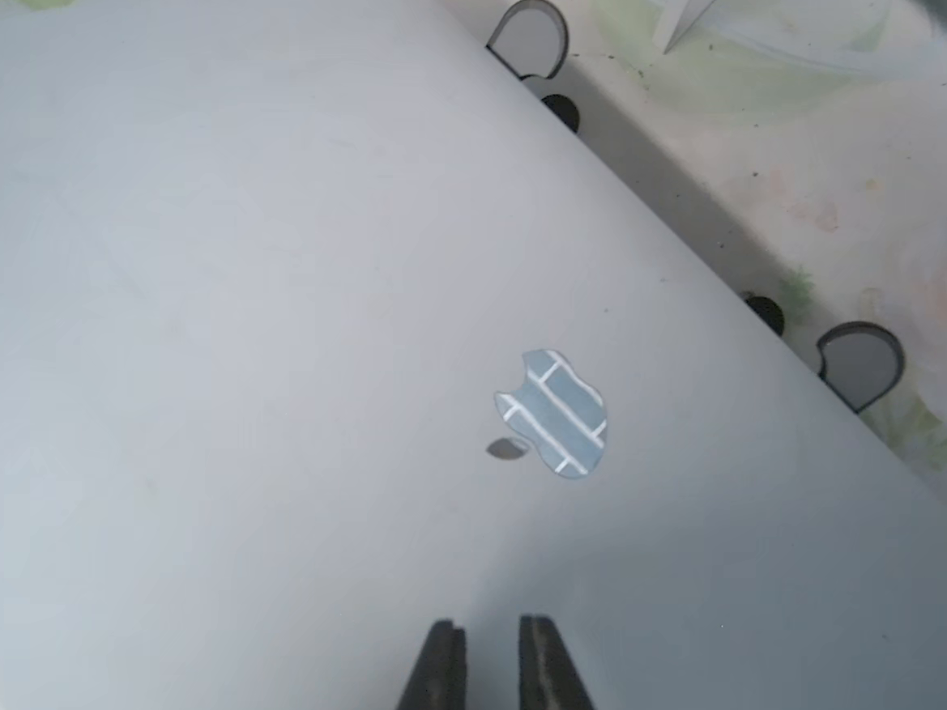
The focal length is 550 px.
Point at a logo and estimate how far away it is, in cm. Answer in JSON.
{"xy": [554, 411], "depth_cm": 14.7}
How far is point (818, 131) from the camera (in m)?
0.350
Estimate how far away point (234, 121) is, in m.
0.153
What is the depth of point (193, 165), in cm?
14.0
